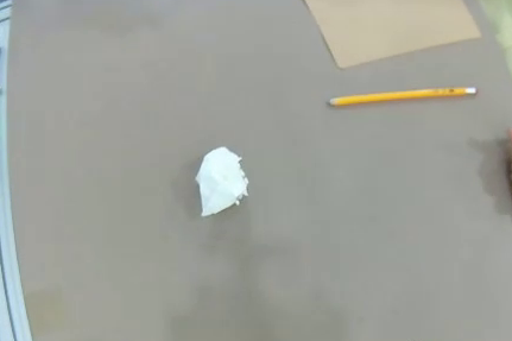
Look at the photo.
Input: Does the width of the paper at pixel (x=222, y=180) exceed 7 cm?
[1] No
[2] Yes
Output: 1
